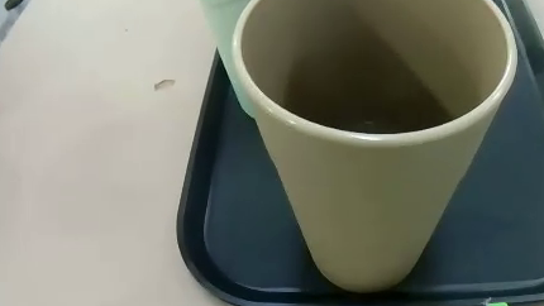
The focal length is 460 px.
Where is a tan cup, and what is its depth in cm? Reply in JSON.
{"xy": [376, 60], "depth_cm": 19.5}
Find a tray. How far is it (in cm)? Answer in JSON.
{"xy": [516, 235], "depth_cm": 26.6}
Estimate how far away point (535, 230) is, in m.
0.267
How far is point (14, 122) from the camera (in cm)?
33.5
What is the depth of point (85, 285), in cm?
25.5
